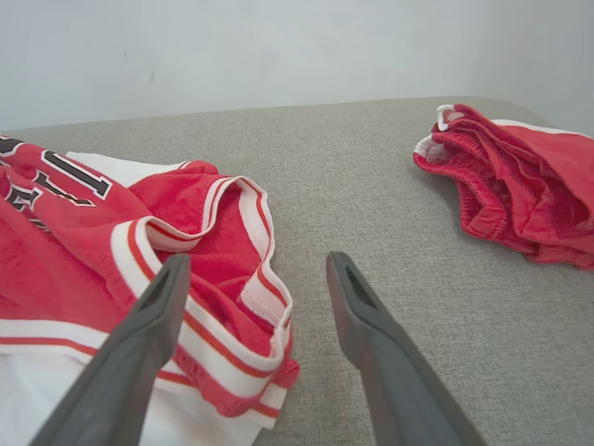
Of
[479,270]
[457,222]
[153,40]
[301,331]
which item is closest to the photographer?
[301,331]

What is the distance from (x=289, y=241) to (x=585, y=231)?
0.517ft

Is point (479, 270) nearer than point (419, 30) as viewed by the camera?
Yes

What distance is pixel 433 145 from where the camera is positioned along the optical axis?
26.1 centimetres

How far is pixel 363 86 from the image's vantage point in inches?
23.02

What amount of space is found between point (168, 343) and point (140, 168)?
226 millimetres

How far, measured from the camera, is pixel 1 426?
13.0 centimetres

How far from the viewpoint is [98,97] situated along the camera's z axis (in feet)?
1.775

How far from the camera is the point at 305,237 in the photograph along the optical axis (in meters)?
0.219

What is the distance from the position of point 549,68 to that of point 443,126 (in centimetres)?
49.4

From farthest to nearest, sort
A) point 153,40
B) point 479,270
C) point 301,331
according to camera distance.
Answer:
point 153,40 → point 479,270 → point 301,331

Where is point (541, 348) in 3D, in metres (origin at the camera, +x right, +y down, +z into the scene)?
(0.121, 0.062, 0.168)

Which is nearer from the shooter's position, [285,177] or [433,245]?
[433,245]

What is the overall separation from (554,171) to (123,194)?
0.773 feet

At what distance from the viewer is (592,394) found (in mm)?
152

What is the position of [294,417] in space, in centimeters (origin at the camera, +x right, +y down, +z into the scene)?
(-0.1, 8.6, 14.2)

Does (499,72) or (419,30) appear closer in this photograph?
(419,30)

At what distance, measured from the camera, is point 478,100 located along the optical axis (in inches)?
17.50

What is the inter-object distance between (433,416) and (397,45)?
23.46 inches

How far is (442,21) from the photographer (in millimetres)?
542

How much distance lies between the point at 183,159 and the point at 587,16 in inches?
26.21

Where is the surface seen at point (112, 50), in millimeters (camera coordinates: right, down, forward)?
(-279, -261, 506)

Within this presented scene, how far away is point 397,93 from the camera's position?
0.599 m
